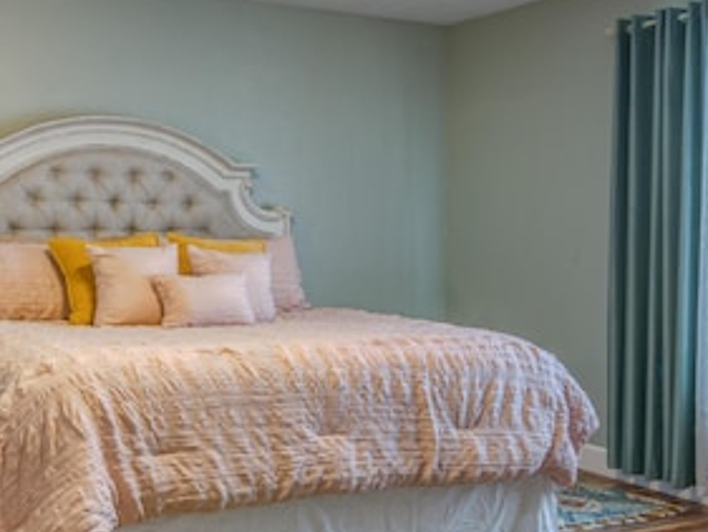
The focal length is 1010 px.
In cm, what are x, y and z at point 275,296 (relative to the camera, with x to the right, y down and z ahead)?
(-35, 13, 448)

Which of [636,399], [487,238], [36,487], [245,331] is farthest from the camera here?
[487,238]

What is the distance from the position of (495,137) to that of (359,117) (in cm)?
71

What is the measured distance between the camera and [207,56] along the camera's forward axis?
4791 mm

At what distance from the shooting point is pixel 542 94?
5024 millimetres

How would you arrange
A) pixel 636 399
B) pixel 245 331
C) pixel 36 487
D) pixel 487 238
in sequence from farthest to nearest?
pixel 487 238
pixel 636 399
pixel 245 331
pixel 36 487

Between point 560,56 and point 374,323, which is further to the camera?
point 560,56

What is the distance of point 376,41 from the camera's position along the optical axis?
5334mm

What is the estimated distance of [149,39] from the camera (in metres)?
4.63

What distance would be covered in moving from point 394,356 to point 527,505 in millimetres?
734

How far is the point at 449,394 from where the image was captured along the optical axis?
3047 millimetres

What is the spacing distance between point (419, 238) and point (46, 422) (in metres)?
3.33

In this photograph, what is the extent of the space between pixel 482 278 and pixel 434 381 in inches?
95.6

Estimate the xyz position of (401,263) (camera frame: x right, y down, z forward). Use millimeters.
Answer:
(247, -16, 5469)

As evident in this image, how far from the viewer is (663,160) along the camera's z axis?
427 cm

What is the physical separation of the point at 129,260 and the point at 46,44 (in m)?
1.22

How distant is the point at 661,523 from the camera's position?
152 inches

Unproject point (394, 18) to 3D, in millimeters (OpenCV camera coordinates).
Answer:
(206, -1306, 5361)

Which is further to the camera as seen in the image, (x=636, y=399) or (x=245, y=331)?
(x=636, y=399)

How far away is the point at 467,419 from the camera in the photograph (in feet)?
10.1

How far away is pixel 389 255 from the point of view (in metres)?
5.43

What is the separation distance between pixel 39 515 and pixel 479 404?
1.35 m

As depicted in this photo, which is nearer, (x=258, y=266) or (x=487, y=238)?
(x=258, y=266)
